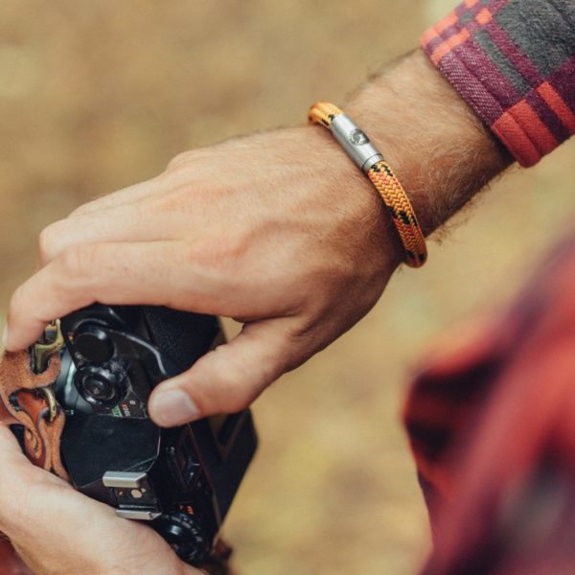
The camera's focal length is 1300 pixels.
Let's figure out how wide the silver metal clasp is.
approximately 10 millimetres
How long would the silver metal clasp be if I held it up to a ruler?
approximately 24 millimetres
Estimate how far the camera dial seen at (184, 535) lies from the silver metal clasp seen at (355, 142) in the physical scene.
approximately 177 millimetres
I'd like to know the distance between the vintage camera seen at (131, 439) and the braided rope bracelet seen at (377, 178).
approximately 143 millimetres
How long is the braided rope bracelet seen at (377, 178), as best you can tell?
approximately 74 millimetres
